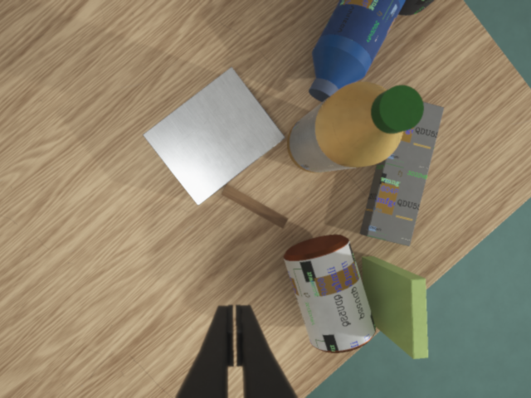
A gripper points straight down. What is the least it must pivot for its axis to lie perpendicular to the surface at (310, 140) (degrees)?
90°
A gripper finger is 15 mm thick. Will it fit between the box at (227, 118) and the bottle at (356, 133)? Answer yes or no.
No
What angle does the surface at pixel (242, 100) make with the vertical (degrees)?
90°
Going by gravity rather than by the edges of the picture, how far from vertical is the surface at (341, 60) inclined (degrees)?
54°
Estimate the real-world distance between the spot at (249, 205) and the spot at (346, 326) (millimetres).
166 mm
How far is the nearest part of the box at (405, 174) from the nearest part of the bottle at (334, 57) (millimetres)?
53 mm
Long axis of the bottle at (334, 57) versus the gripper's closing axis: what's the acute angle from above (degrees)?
61°
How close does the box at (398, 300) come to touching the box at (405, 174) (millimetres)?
22 mm
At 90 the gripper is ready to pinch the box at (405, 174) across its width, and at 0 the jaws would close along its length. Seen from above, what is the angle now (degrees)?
76°
